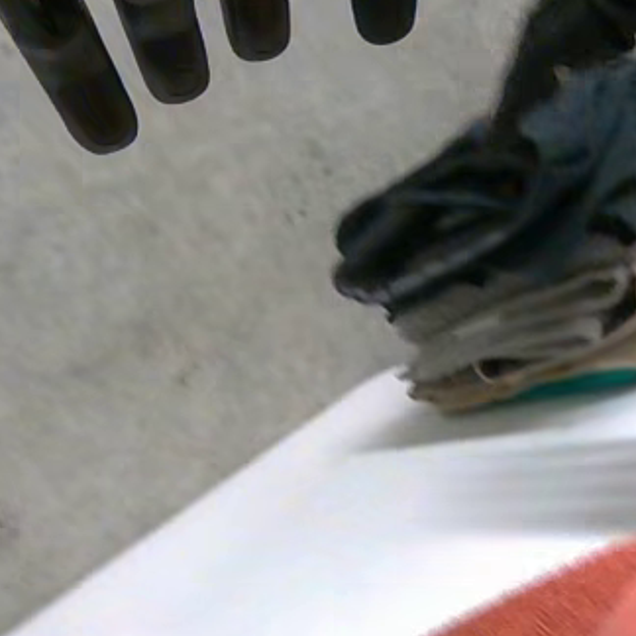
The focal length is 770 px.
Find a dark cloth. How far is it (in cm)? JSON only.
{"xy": [489, 207], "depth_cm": 43.4}
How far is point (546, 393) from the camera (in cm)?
54.9
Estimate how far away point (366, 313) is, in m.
0.928
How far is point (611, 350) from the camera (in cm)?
47.8
